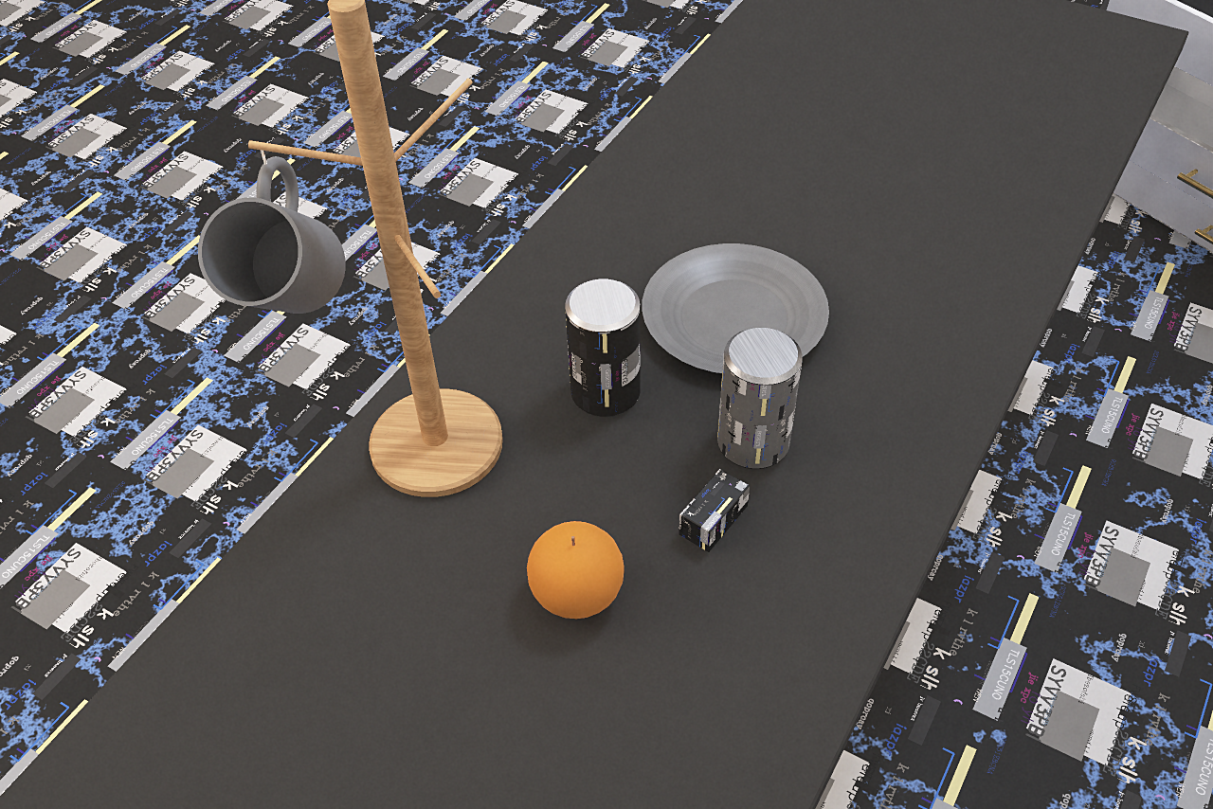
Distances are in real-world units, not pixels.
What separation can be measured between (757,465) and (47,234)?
5.894 ft

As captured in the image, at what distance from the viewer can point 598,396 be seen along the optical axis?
3.631ft

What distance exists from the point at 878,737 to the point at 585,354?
0.837 metres

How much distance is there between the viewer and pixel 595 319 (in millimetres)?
1046

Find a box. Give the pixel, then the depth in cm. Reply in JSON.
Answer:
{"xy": [714, 510], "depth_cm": 102.2}

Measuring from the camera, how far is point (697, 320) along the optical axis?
47.55 inches

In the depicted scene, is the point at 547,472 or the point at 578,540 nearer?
the point at 578,540

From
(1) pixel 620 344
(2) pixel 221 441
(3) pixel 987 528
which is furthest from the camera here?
(2) pixel 221 441

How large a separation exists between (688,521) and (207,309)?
56.95 inches

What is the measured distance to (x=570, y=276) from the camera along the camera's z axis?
1.260m

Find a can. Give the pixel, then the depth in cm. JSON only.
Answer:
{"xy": [604, 347], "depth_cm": 105.6}

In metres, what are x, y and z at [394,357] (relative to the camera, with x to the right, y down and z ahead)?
(-0.370, -0.082, 2.106)

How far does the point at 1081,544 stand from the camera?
1821 millimetres

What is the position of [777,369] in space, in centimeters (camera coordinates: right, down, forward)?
(14.2, -2.9, 100.3)

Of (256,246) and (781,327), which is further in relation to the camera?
(781,327)

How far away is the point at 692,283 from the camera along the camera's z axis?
4.062 ft

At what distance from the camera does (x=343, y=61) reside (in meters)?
0.795

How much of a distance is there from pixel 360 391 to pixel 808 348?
3.564 feet

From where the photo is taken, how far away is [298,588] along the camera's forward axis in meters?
1.017
